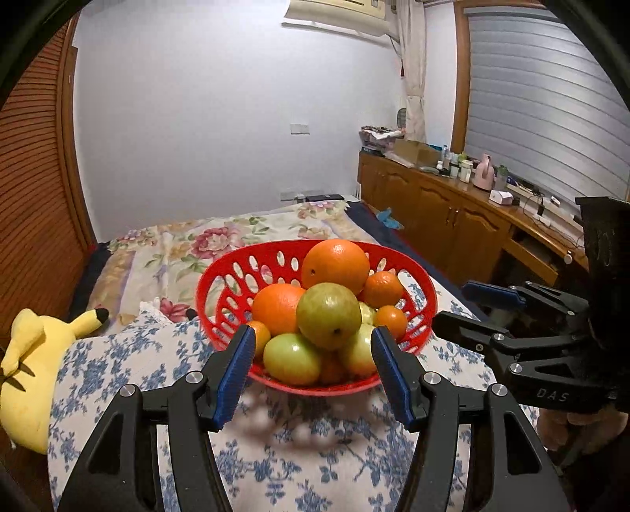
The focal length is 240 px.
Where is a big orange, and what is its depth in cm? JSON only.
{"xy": [336, 266], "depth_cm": 26.4}
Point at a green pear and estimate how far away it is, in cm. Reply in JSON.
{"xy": [329, 315], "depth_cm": 19.2}
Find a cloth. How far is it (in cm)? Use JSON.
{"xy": [315, 465], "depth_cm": 17.2}
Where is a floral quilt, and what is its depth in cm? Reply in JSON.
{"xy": [197, 244], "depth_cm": 98.9}
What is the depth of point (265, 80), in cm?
141.4
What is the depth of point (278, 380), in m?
0.202
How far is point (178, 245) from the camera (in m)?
0.977
